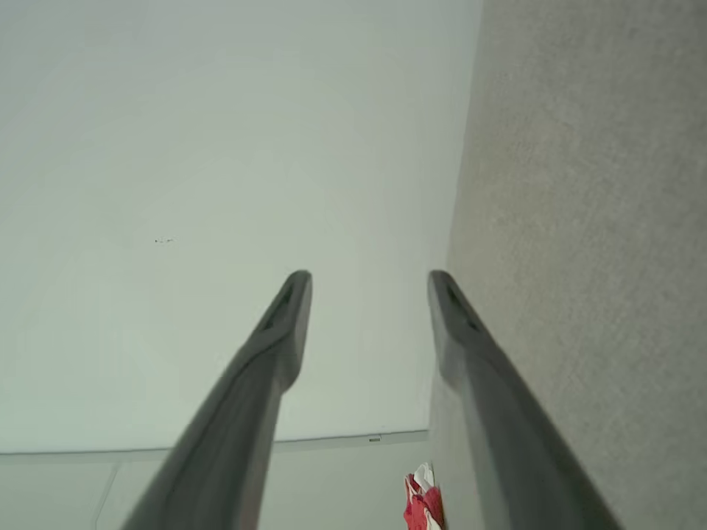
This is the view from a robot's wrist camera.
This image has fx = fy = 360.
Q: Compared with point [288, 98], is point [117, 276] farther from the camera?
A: yep
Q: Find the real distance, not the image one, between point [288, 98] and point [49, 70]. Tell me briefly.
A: Roughly 34.0 cm in a straight line.
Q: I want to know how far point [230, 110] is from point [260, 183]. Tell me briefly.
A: I get 11.6 cm.
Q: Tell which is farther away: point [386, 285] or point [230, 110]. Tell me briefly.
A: The more distant is point [386, 285].
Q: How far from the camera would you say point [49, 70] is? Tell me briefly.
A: Looks like 50.0 cm.
